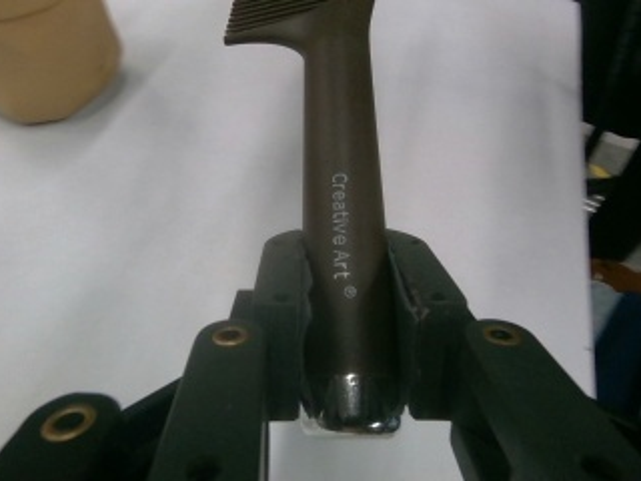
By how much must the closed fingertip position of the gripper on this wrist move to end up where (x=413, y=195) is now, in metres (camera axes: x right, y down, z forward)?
(0.049, -0.034, 0.140)

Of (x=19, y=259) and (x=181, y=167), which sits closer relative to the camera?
(x=19, y=259)

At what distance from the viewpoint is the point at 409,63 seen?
1.075 ft

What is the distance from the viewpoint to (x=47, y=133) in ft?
0.705

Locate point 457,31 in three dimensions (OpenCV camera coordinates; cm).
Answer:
(11.5, -17.6, 37.0)

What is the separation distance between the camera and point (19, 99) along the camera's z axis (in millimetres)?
198

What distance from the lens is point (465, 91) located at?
1.065 feet

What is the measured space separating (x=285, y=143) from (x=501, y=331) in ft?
0.678

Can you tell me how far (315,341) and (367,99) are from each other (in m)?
0.056

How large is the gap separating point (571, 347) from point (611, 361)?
119mm

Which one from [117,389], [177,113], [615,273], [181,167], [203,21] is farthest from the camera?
[615,273]

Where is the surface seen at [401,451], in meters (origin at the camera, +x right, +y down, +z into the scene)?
(0.032, 0.084, 0.173)

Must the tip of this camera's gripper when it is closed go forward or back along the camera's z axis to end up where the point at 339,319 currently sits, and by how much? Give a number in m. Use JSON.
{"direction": "back", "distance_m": 0.036}

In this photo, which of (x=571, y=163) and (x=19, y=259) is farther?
(x=571, y=163)

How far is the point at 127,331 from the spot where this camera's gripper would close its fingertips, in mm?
105

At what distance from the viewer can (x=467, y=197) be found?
10.37 inches

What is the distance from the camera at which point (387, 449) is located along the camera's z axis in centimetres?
17.2

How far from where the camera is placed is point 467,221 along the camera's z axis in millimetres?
253

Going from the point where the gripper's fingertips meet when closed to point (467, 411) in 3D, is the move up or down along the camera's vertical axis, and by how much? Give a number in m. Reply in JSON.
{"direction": "down", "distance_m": 0.017}

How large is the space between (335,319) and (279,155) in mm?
180

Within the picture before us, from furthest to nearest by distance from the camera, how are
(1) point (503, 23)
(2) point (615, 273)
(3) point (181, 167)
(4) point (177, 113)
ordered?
(2) point (615, 273), (1) point (503, 23), (4) point (177, 113), (3) point (181, 167)

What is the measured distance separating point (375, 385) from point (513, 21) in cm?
43.2

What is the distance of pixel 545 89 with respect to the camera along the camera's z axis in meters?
0.354

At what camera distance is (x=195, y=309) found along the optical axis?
184 mm

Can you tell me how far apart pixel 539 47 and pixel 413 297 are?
408 mm

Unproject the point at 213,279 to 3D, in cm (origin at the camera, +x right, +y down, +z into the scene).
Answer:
(-4.8, 1.8, 19.4)
